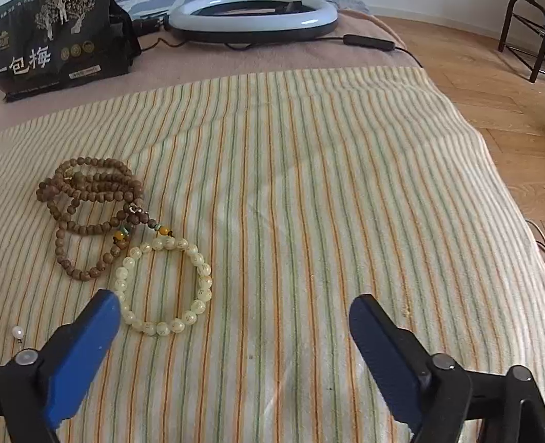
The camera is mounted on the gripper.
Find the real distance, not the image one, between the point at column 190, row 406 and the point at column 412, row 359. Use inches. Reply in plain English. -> The point at column 412, row 359 lies at a distance from the point at column 190, row 406 of about 4.3 in.
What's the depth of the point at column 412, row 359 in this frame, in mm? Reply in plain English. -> From where the picture was taken, the point at column 412, row 359 is about 76 mm away.
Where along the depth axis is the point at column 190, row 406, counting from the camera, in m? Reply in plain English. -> The distance from the camera to the point at column 190, row 406 is 0.132 m.
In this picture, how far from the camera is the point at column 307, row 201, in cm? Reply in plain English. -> The point at column 307, row 201 is at a depth of 20.3 cm.
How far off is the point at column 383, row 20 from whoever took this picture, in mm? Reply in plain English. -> The estimated depth of the point at column 383, row 20 from the camera is 1303 mm.
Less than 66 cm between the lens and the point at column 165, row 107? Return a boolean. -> true
